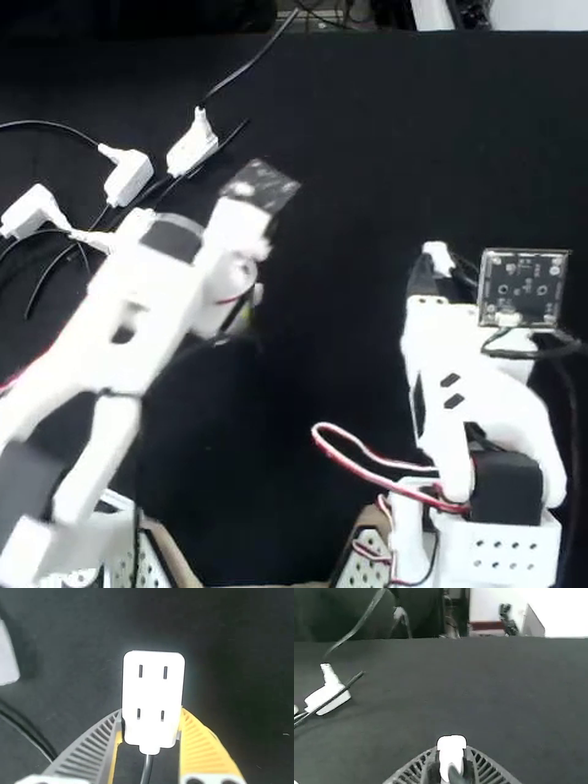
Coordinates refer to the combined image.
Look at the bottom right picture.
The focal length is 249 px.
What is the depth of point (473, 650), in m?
0.419
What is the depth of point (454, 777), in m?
0.108
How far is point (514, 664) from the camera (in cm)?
39.5
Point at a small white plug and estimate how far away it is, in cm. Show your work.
Location: (452, 749)
Endpoints: (439, 761), (463, 758)
Size in pixels = sqrt((463 - 439)^2 + (761 - 758)^2) = 24 px
Real size: about 1.2 cm
Depth = focal length * real size / size in pixels = 249 * 1.2 / 24 = 12.5 cm
